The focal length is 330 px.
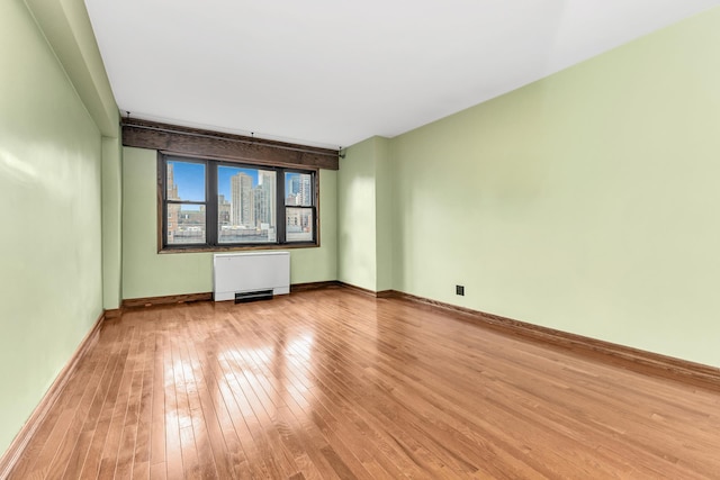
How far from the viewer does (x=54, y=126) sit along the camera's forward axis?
2.18m

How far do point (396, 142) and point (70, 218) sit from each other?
13.6 ft

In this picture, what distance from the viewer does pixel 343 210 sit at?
603 cm

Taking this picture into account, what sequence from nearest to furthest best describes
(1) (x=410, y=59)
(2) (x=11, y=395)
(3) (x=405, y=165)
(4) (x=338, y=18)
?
(2) (x=11, y=395) → (4) (x=338, y=18) → (1) (x=410, y=59) → (3) (x=405, y=165)

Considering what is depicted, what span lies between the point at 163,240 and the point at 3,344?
3541 mm

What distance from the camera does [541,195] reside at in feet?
10.9

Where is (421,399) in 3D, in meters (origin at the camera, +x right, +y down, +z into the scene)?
(0.39, 1.02, 2.09)

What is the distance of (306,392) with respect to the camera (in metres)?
2.19

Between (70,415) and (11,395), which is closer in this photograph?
(11,395)

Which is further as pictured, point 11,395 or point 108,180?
point 108,180

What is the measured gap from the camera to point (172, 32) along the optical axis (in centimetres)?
249

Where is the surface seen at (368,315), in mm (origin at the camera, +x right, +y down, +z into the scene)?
(108, 965, 4188)

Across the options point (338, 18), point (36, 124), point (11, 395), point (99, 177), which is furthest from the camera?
point (99, 177)

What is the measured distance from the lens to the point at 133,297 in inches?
179

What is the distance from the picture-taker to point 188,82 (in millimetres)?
3307

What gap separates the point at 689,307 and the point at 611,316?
51cm

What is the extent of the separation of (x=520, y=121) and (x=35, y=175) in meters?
4.01

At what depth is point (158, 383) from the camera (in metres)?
2.32

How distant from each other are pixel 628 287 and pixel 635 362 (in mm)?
606

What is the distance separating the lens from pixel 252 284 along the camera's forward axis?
16.9 ft

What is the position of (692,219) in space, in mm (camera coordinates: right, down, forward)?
(2445, -149, 2406)

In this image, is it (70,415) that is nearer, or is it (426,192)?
(70,415)

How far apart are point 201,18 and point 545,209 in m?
3.39
